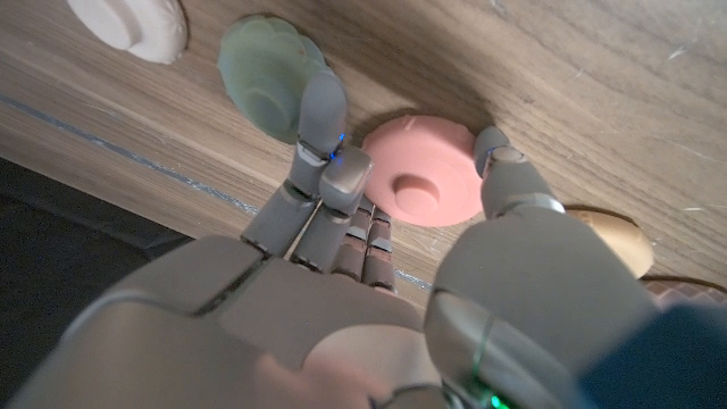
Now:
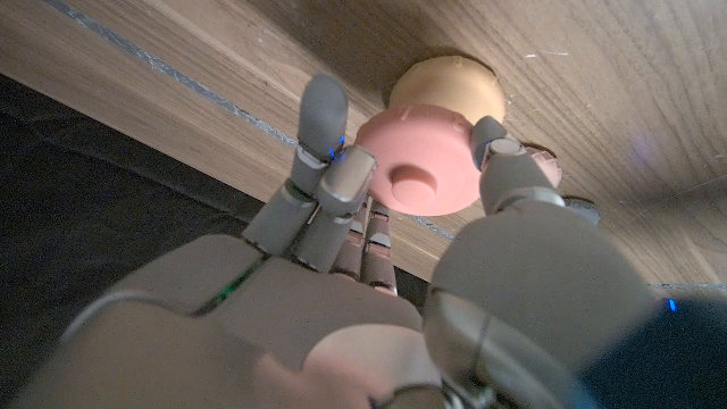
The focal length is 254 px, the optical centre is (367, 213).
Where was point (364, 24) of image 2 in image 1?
hidden
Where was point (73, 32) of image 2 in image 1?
[188, 192]
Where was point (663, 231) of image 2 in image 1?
out of view
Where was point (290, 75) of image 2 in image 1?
hidden
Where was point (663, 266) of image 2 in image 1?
out of view
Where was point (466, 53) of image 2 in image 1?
[594, 207]
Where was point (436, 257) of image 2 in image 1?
hidden
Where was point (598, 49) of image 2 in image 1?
out of view
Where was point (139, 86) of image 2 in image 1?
[232, 221]
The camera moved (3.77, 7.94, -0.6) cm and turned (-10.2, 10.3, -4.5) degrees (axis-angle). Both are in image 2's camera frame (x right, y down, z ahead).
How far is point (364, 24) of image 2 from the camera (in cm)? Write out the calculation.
Same point in image 1: hidden, so can't triangulate
Depth ≈ 17.8 cm
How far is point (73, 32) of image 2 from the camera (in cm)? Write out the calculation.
Same point in image 1: (188, 192)
Lens distortion: small, but non-square pixels can throw off triangulation
Depth ≈ 26.5 cm
